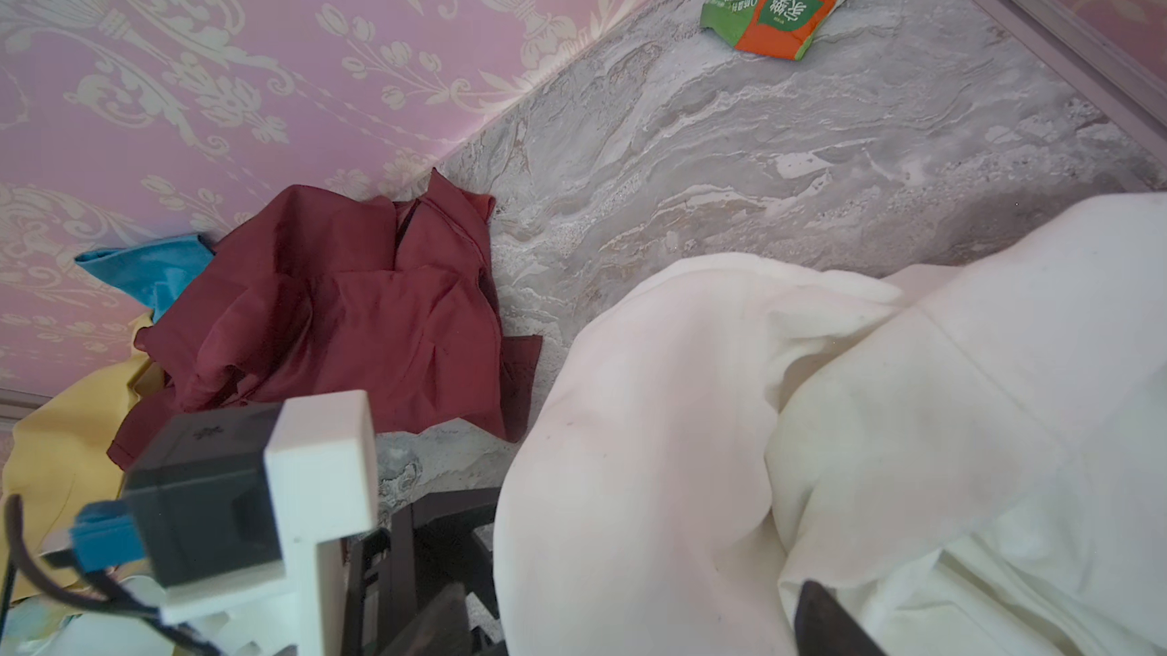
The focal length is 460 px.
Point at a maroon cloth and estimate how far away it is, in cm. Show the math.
Pixel: (343, 294)
Edges: (141, 330), (497, 304)
Apparent span = √((497 - 141)² + (330 - 304)²) = 357 px
Physical span ≈ 29.2 cm
Depth = focal length · physical span / apparent span = 460 · 29.2 / 357 = 37.6 cm
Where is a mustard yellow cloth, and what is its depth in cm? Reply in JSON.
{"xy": [100, 398], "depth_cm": 51.8}
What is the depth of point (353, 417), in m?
0.117
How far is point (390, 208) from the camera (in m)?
0.459
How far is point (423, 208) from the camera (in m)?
0.440
